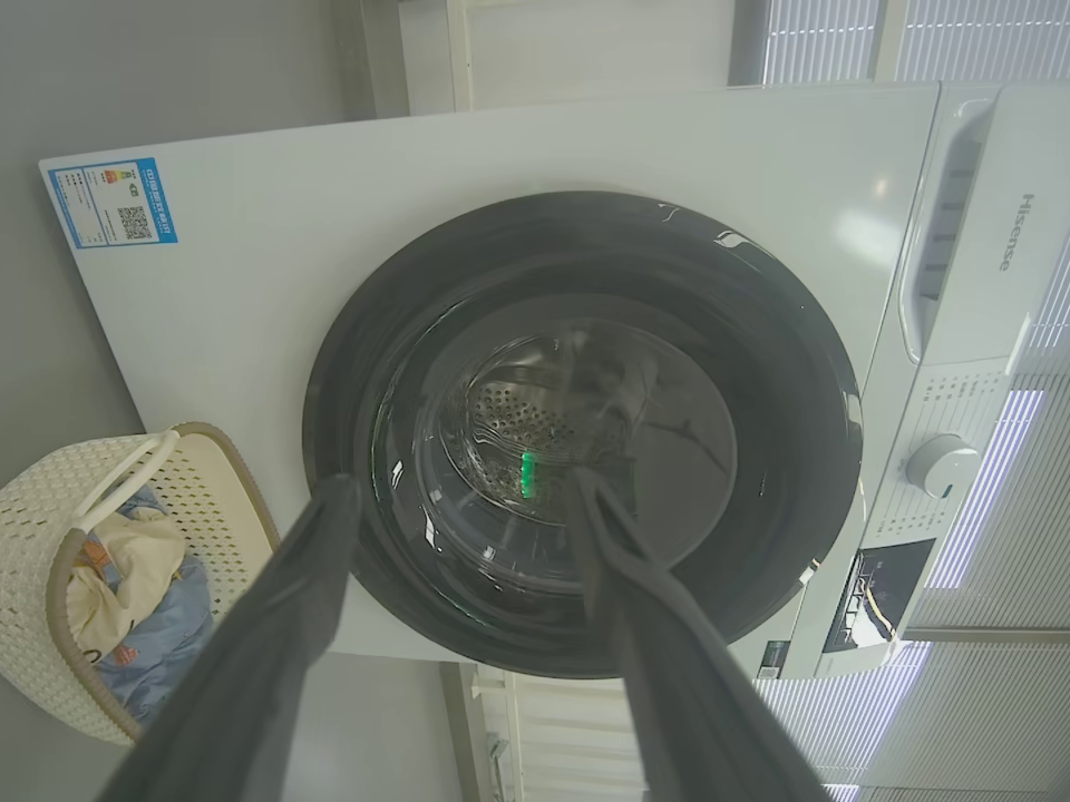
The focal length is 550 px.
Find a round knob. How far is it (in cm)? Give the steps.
Location: (943, 466)
Edges: (927, 492), (961, 437)
Size in pixels = sqrt((961 - 927)^2 + (492 - 437)^2) = 65 px
Physical size: about 5.5 cm
Depth = focal length * physical size / size in pixels = 550 * 5.5 / 65 = 46.5 cm
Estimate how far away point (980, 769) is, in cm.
200.9
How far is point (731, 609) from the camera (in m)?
0.526
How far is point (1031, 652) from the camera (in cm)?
173.1
